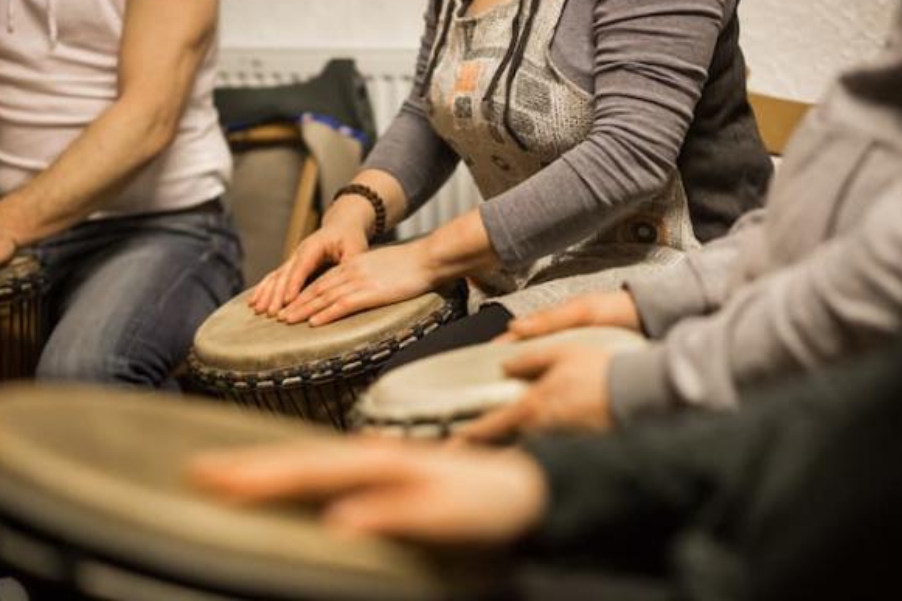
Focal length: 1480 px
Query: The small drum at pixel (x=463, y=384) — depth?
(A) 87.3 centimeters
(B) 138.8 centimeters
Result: B
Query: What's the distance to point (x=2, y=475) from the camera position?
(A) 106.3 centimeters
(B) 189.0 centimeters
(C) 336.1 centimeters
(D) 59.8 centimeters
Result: A
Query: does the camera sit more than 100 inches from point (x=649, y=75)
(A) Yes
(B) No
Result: B
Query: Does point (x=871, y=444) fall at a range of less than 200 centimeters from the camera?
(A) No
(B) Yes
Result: B
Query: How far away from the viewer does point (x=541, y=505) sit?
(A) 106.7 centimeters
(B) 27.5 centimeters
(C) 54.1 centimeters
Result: A
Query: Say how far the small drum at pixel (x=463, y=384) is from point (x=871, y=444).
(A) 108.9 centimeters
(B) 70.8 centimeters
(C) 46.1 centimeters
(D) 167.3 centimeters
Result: C
